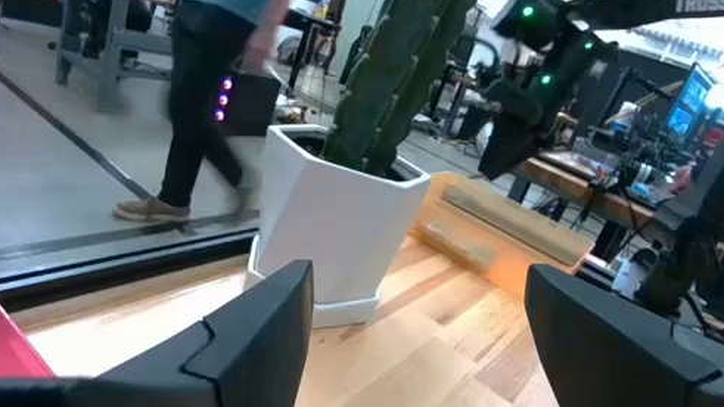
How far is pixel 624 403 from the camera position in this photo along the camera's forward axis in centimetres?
7.0

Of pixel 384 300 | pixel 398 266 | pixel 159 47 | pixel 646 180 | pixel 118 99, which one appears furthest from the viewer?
pixel 118 99

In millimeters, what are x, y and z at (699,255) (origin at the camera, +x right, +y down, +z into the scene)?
(456, 71, 617)

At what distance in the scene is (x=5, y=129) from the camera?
2.495 m

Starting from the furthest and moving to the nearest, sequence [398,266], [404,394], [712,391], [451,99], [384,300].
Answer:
[451,99]
[398,266]
[384,300]
[404,394]
[712,391]

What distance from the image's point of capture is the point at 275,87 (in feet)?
11.483

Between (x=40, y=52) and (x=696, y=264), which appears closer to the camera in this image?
(x=696, y=264)

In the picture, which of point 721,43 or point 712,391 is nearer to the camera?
point 712,391

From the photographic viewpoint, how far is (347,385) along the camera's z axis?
0.352 m

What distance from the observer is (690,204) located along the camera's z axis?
619mm

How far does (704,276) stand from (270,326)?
0.735 meters

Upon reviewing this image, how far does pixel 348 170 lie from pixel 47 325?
22.0 cm

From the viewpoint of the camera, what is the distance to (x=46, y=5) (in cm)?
386.1

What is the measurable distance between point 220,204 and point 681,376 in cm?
251.9

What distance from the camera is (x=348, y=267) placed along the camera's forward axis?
1.285 ft

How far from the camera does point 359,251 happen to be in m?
0.385

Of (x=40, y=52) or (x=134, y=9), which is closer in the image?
(x=134, y=9)

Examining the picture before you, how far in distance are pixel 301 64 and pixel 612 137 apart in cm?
308.5

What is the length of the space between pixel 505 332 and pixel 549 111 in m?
0.265

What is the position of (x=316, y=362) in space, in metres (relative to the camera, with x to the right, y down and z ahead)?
(-0.034, 0.121, 0.366)

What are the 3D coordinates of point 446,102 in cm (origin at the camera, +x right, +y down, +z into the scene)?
(91.2, -109.1, 513.0)

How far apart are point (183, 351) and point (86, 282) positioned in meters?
0.334

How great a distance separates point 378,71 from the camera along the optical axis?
363 millimetres
